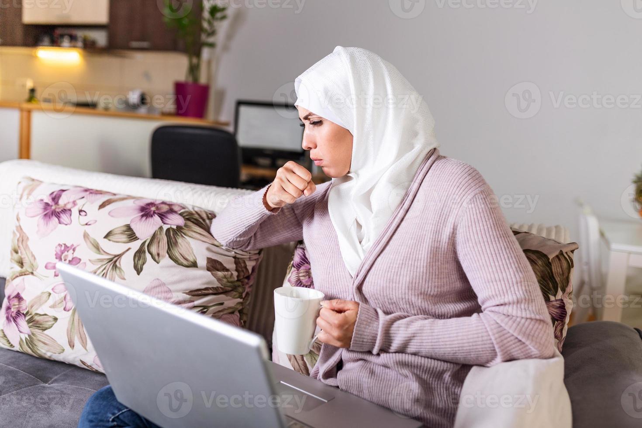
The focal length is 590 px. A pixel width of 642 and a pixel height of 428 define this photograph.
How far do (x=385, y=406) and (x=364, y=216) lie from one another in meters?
0.37

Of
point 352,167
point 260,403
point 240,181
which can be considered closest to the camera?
point 260,403

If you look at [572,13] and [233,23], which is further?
[233,23]

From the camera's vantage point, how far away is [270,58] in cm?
440

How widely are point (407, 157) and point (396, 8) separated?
114 inches

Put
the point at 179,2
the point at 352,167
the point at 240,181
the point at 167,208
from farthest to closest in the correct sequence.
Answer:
1. the point at 179,2
2. the point at 240,181
3. the point at 167,208
4. the point at 352,167

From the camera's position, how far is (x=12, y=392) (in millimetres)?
1272

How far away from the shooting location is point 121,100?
15.1ft

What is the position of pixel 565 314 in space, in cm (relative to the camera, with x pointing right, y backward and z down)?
(50, -120, 21)

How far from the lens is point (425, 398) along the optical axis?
3.47 ft

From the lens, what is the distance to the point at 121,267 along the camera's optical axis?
138 centimetres

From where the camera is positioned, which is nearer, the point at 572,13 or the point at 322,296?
the point at 322,296

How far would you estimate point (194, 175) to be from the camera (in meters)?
3.11

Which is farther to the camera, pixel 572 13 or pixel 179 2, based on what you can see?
pixel 179 2

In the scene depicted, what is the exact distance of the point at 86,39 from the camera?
4.83 meters

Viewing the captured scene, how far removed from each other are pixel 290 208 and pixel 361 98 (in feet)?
1.09

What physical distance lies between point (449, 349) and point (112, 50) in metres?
4.41

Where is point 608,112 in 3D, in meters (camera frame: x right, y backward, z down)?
(1.57, -3.21, -0.56)

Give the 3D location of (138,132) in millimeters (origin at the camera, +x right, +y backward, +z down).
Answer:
(-1227, -3957, -548)

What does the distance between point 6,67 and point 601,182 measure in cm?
446

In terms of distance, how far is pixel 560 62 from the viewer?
330 cm

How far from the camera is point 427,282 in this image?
1.09m

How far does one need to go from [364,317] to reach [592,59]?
2.79 m
